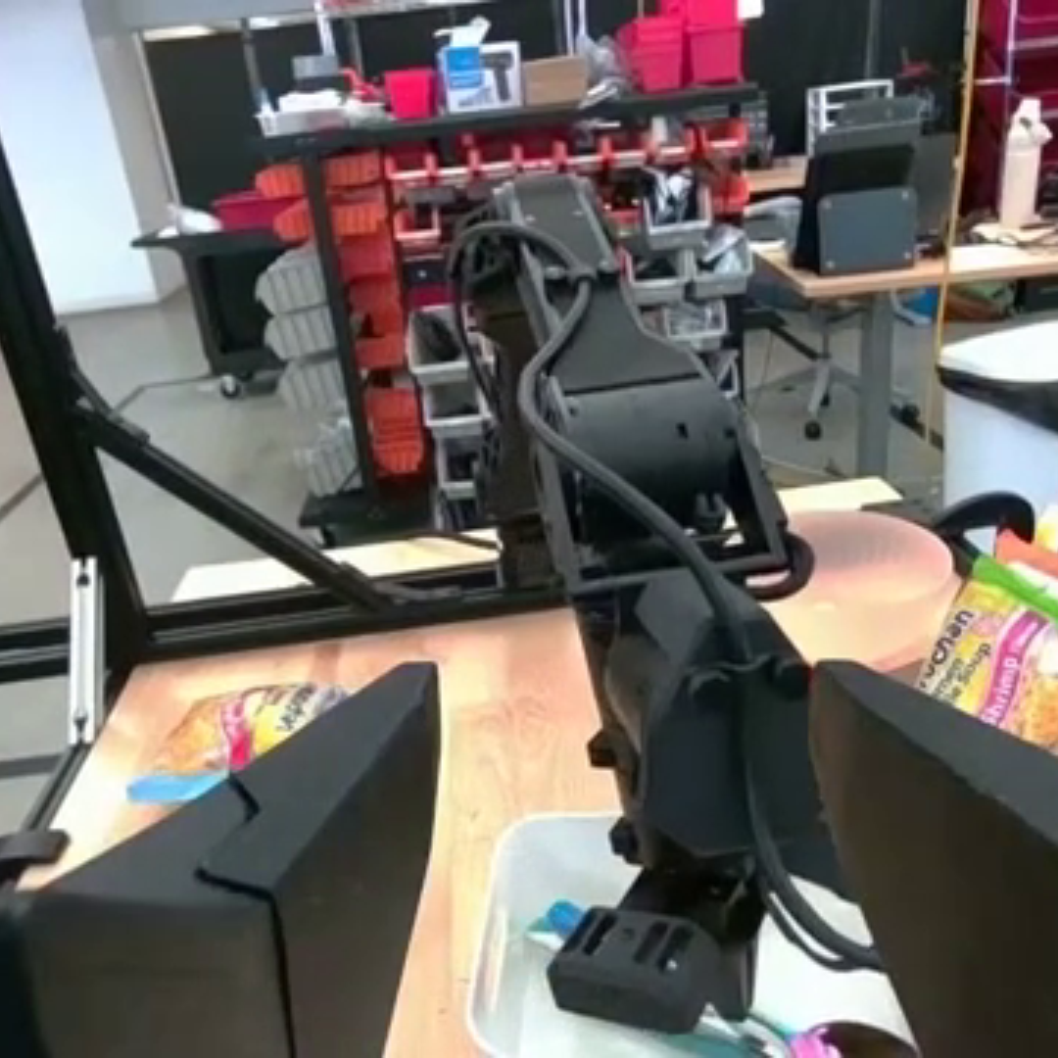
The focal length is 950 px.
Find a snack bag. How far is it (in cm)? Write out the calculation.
Position in the image: (242, 721)
Edges: (131, 795), (291, 685)
Size in the image = √((291 - 131)² + (795 - 685)²) = 194 px
Real size ≈ 12.9 cm
Depth = focal length · real size / size in the image = 950 · 12.9 / 194 = 63.2 cm
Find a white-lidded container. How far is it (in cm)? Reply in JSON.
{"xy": [1044, 371], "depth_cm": 207.6}
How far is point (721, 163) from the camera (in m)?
2.26
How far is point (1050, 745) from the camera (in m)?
0.51
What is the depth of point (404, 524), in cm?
295.3
